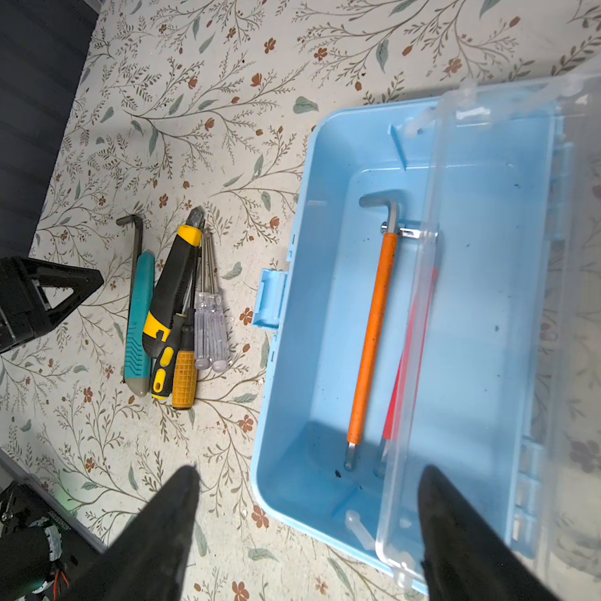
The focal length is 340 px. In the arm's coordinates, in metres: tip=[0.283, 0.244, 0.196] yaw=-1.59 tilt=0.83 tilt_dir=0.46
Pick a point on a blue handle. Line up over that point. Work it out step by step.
Blue handle: at (136, 359)
Spot straight below the gripper: (412, 420)
Error right in the picture ≈ -0.293 m
Error up in the picture ≈ 0.050 m
Picture right, in the arm's axes = (cos(yaw), sin(yaw)) = (cos(-1.59), sin(-1.59)) = (-0.019, -1.000)
Picture up, in the arm's axes = (-sin(yaw), cos(yaw)) = (1.000, -0.019)
Move = error right · picture right + error up · picture up = -0.293 · (-0.019, -1.000) + 0.050 · (1.000, -0.019) = (0.056, 0.292) m
Goal = tip + move = (0.283, 0.244) + (0.056, 0.292) = (0.339, 0.536) m
Distance to move = √(0.056² + 0.292²) = 0.297 m
Lined up to begin with (within 0.02 m)? 0.297 ≥ 0.02, so no
